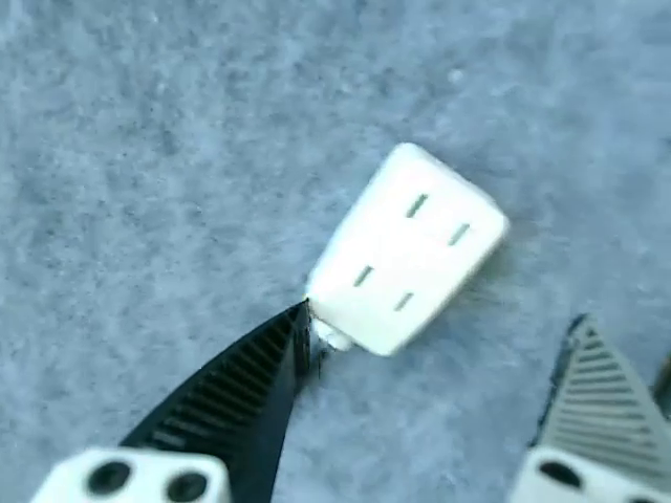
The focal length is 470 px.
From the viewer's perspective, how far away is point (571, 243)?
0.131 metres

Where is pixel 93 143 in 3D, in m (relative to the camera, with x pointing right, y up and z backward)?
(-0.063, 0.029, -0.124)

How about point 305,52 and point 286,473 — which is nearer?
point 305,52

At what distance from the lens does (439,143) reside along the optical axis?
121mm

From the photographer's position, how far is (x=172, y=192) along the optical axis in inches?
5.07

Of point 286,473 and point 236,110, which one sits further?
point 286,473

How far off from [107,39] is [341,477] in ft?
0.509

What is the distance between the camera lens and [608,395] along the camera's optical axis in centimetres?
9.0

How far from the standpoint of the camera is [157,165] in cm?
12.6

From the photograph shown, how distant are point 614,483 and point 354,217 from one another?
0.075 meters

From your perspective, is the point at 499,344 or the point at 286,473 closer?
the point at 499,344

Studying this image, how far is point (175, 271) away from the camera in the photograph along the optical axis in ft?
0.457

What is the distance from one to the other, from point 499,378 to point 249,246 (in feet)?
0.292

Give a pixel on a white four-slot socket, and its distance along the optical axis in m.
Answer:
[404, 252], 0.112 m

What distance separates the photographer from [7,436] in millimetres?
171

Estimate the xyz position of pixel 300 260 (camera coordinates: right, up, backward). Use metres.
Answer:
(-0.010, -0.002, -0.136)

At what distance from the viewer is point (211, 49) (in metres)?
0.114

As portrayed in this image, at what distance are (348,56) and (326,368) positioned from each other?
3.65 inches
